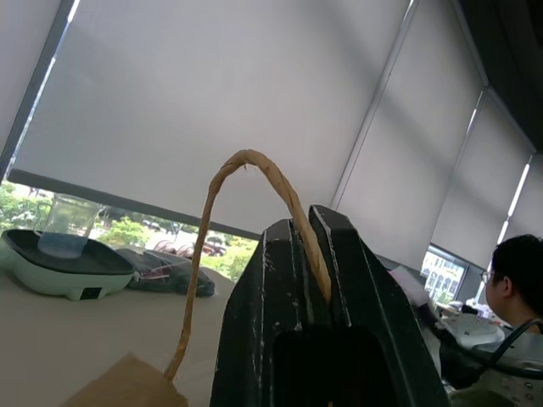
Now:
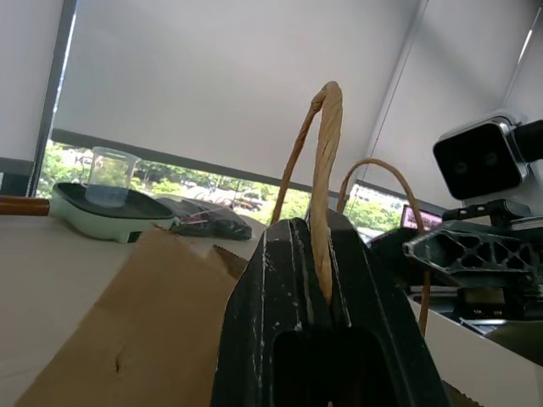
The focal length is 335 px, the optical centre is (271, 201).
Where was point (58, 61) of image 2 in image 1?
[28, 102]
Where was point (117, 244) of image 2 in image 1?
[68, 302]
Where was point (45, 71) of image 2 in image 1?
[11, 111]
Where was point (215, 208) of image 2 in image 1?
[177, 261]
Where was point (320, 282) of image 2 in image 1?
on the gripper
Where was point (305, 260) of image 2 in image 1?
on the gripper
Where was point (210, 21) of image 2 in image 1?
[189, 76]
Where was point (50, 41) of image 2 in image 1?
[22, 82]
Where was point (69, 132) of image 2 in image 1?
[28, 173]
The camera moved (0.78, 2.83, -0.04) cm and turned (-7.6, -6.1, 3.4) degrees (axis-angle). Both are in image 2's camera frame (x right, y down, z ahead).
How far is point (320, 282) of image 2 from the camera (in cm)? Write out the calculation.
Same point in image 1: it moves with the camera, so can't triangulate
Depth by eye ~ 6.2 cm
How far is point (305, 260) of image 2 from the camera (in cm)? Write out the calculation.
Same point in image 1: it moves with the camera, so can't triangulate
Depth by eye ~ 6.6 cm
